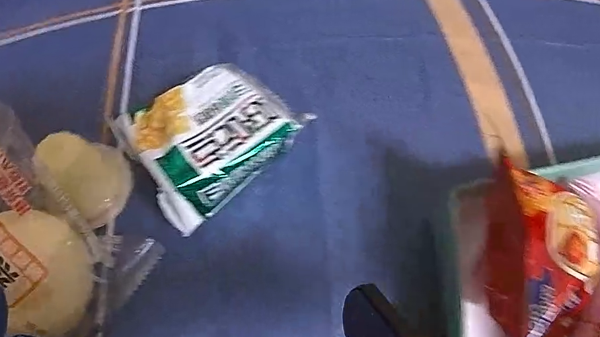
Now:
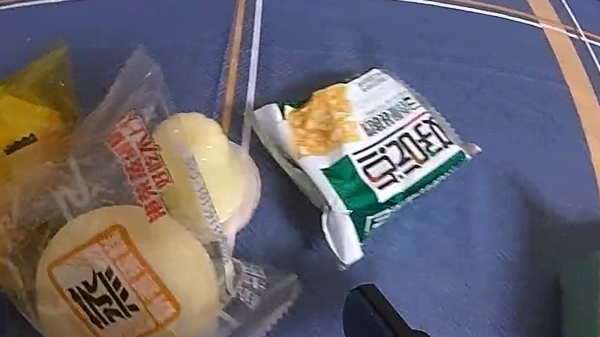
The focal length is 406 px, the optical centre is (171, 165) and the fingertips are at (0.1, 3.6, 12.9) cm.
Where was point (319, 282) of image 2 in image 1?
[178, 247]
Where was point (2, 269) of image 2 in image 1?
out of view
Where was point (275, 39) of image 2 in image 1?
[149, 51]
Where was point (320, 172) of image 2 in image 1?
[154, 161]
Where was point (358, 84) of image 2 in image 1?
[193, 83]
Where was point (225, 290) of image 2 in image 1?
[91, 256]
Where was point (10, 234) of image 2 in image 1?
out of view
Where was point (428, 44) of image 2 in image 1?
[291, 27]
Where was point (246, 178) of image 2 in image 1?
[117, 174]
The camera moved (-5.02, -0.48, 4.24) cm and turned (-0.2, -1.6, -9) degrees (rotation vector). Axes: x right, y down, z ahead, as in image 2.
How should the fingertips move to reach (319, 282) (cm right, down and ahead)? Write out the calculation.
Same point in image 1: (178, 247)
Lens distortion: too large to triangulate
Depth by eye ≈ 13.6 cm
Right of the camera ≈ 5.4 cm
Down from the camera ≈ 4.2 cm
From the fingertips = (right, down, depth) - fingertips = (5.4, 4.2, 13.6) - (0.1, 3.6, 12.9) = (5.3, 0.6, 0.7) cm
Is that point where the fingertips would close? no
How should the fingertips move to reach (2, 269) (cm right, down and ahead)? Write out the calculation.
Same point in image 1: out of view, so can't triangulate
Depth by eye ≈ 11.6 cm
Right of the camera ≈ -5.3 cm
Down from the camera ≈ 3.2 cm
From the fingertips = (right, down, depth) - fingertips = (-5.3, 3.2, 11.6) - (0.1, 3.6, 12.9) = (-5.4, -0.4, -1.3) cm
Is that point where the fingertips would close? no
